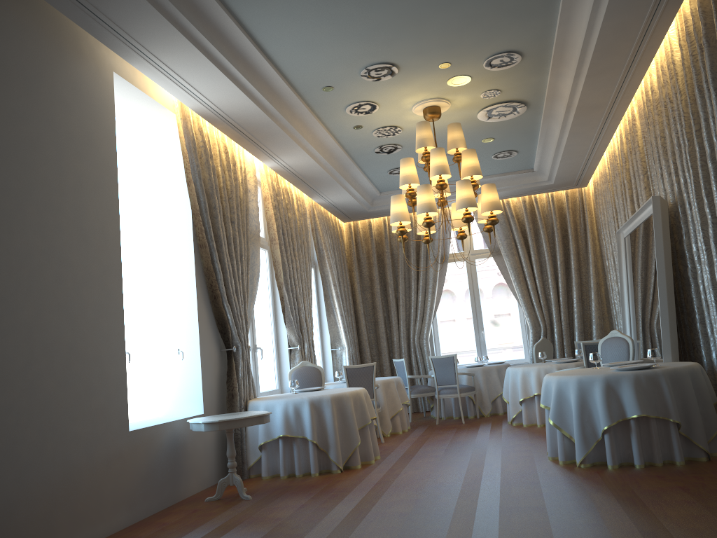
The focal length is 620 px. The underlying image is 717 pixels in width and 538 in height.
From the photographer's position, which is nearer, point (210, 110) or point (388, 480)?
point (388, 480)

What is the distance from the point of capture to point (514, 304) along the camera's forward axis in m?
18.9

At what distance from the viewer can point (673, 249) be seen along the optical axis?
7.17 meters

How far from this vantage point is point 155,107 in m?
6.67

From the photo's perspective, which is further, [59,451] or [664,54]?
[664,54]

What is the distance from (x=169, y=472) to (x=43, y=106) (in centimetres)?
342

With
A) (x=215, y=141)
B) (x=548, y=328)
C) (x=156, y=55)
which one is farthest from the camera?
(x=548, y=328)

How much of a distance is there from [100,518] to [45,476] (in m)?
0.73

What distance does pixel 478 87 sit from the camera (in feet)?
25.0

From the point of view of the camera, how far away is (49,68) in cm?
493

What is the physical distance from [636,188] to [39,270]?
24.5 feet

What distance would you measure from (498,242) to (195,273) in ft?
23.7

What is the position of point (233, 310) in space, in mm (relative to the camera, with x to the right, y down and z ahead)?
(-1454, 485, 7222)

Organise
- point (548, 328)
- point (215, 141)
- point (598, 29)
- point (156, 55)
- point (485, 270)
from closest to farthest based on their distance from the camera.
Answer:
point (156, 55) < point (598, 29) < point (215, 141) < point (548, 328) < point (485, 270)

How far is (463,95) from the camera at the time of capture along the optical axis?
7.82 m

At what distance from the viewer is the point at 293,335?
9434 mm

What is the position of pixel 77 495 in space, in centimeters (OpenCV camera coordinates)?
(-209, 169, 463)

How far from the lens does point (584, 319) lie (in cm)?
1210

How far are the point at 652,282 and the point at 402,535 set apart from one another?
185 inches

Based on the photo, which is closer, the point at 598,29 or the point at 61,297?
the point at 61,297

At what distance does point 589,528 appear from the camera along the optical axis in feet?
12.8

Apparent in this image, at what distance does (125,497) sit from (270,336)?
4527 millimetres

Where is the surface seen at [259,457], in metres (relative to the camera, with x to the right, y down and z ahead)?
(-1.10, 2.10, 6.91)
